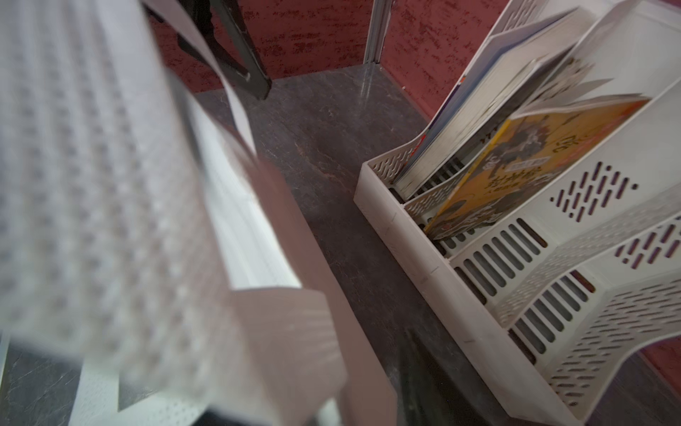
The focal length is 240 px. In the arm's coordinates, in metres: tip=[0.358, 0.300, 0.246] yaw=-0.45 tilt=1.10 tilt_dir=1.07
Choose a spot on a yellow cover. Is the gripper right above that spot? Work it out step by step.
Yellow cover: at (516, 166)
Spot straight below the gripper: (317, 379)
Gap right in the picture ≈ 0.192 m
Gap up in the picture ≈ 0.166 m
Picture right, in the arm's axes = (cos(yaw), sin(yaw)) = (cos(-0.45), sin(-0.45)) = (0.900, -0.435)
Picture up, in the arm's axes = (-sin(yaw), cos(yaw)) = (0.435, 0.900)
Move = gap right × picture right + gap up × picture up = 0.192 × (0.900, -0.435) + 0.166 × (0.435, 0.900) = (0.245, 0.066) m
Target = tip + move = (0.358, 0.300) + (0.245, 0.066) = (0.603, 0.366) m
Distance to move = √(0.245² + 0.066²) = 0.254 m
Lined up (within 0.02 m)? 0.254 ≥ 0.02, so no
